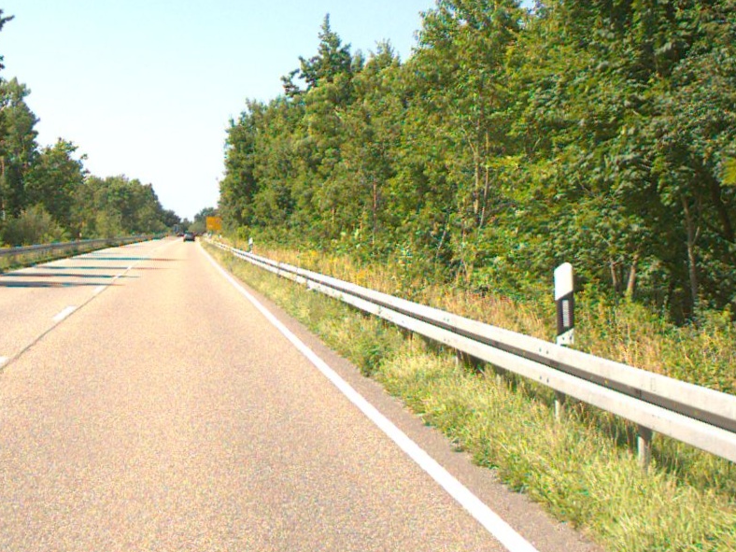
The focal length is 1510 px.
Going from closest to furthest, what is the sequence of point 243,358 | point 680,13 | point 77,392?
point 77,392
point 243,358
point 680,13

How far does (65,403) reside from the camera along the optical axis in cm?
1319

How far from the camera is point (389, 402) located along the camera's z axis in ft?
46.2

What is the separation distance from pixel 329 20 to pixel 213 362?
53.1 meters

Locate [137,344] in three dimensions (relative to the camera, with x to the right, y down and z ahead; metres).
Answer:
(-3.11, 0.89, 20.24)

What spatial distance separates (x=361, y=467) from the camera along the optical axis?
396 inches

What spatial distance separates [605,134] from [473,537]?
1698 cm

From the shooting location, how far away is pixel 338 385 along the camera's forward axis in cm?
1544

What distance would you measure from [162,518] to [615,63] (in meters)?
16.1

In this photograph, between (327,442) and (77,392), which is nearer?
(327,442)

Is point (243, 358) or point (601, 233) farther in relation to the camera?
point (601, 233)

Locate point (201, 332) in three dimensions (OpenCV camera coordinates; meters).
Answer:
(-2.55, 0.82, 23.01)

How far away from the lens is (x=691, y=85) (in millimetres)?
20129

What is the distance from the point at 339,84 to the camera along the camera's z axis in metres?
67.1

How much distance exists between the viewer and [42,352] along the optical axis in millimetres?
18345

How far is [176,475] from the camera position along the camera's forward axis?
31.0 ft

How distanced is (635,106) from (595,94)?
111 centimetres

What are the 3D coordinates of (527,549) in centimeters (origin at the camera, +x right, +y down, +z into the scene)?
(77, 128, 757)

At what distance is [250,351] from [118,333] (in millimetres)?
3688

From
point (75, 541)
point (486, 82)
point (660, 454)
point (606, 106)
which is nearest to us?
point (75, 541)

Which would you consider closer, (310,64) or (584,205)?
(584,205)

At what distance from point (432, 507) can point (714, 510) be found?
6.38 ft

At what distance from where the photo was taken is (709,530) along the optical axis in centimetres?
703
